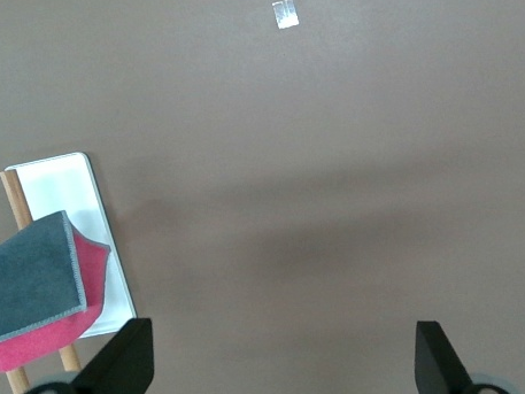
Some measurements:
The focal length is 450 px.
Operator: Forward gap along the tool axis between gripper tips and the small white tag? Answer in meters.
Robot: 0.360 meters along the approach axis.
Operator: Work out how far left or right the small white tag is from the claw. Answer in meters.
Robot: Estimate: 0.025 meters left.
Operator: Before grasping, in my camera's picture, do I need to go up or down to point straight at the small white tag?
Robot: Needs to go up.
